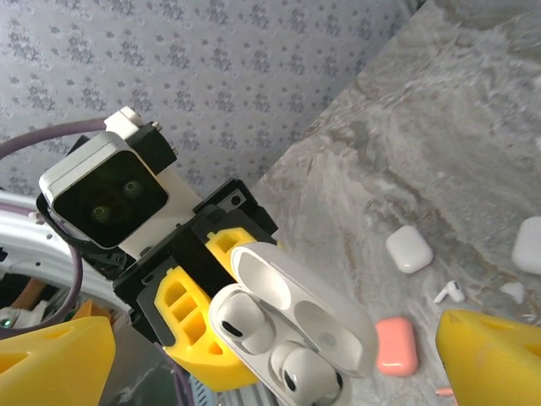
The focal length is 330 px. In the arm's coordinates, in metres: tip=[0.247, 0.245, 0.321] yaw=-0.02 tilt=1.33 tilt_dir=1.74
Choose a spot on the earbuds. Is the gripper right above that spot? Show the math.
Earbuds: at (239, 324)
Where the gripper would land: (319, 353)
Error right in the image ≈ -0.022 m
Error up in the image ≈ 0.013 m
Image right, in the arm's axes = (cos(yaw), sin(yaw)) = (cos(-0.02), sin(-0.02)) = (1.000, -0.020)
Image up, in the arm's axes = (-sin(yaw), cos(yaw)) = (0.020, 1.000)
Move = error right · image right + error up · image up = -0.022 · (1.000, -0.020) + 0.013 · (0.020, 1.000) = (-0.022, 0.013) m
Target = tip + move = (0.247, 0.245) + (-0.022, 0.013) = (0.225, 0.258) m
Distance to move = √((-0.022)² + 0.013²) = 0.026 m
Lined up (within 0.02 m)? 0.026 ≥ 0.02, so no
